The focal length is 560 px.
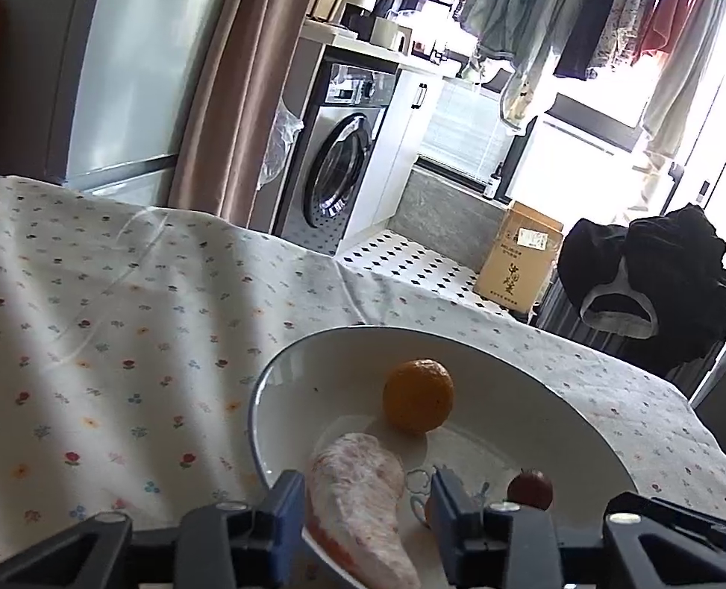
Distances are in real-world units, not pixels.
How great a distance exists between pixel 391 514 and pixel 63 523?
0.13m

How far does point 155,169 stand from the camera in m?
1.06

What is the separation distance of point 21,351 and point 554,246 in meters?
2.31

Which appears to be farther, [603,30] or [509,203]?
[509,203]

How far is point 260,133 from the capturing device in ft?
4.06

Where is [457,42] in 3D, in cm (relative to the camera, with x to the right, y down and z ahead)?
(45.6, -124.8, 250.0)

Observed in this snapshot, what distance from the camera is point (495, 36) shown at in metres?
1.86

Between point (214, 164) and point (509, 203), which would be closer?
point (214, 164)

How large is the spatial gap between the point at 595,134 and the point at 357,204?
117.9cm

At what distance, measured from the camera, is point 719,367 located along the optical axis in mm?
1026

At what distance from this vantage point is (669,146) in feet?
5.68

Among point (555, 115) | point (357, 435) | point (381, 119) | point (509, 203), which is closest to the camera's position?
point (357, 435)

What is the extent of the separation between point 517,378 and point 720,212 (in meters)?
1.92

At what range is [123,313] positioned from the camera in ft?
1.03

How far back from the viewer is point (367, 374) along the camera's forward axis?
30.0cm

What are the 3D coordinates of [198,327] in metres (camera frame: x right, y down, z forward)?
(-0.098, 0.019, 0.321)

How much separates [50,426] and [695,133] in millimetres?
2202

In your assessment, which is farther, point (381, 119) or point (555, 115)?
point (555, 115)

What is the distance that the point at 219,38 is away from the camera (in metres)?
1.02

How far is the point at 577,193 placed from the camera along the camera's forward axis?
2.53 meters

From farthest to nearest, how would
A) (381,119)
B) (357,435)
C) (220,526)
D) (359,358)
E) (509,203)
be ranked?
1. (509,203)
2. (381,119)
3. (359,358)
4. (357,435)
5. (220,526)

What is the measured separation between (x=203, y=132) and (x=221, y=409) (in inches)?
38.79

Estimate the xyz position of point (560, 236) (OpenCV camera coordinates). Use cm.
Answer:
(85.5, -26.3, 230.3)
